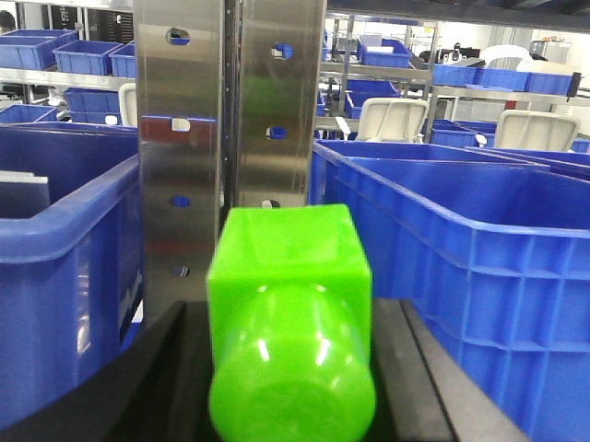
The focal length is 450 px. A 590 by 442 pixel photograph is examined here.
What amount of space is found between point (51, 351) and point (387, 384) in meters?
0.210

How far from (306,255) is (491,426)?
0.138 ft

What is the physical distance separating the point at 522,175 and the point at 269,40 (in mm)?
580

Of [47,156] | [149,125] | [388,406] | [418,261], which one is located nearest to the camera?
[388,406]

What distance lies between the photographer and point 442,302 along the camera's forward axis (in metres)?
0.321

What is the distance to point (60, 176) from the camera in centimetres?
66.6

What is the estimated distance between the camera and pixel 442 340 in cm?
32.8

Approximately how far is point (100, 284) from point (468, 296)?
0.233 metres

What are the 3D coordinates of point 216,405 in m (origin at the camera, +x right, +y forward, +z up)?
(-0.012, 0.080, -0.036)

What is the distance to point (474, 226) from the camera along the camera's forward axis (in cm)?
28.2

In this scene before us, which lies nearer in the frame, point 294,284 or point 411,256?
point 294,284

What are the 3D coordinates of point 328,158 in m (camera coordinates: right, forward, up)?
(0.064, 0.663, 0.063)

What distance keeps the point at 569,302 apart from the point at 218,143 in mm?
246

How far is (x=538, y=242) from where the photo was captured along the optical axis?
0.918 feet

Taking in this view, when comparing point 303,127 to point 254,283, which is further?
point 303,127

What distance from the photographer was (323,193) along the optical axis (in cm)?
69.2

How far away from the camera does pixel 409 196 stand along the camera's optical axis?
36.7 cm

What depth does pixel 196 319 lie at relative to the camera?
0.350ft

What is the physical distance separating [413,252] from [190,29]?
0.239 metres

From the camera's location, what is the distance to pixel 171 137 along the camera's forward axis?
27.3 centimetres

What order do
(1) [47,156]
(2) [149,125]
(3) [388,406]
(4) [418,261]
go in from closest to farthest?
(3) [388,406], (2) [149,125], (4) [418,261], (1) [47,156]

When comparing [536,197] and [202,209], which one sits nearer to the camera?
[202,209]

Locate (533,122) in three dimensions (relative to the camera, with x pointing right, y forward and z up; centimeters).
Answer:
(117.0, 215.3, 37.2)
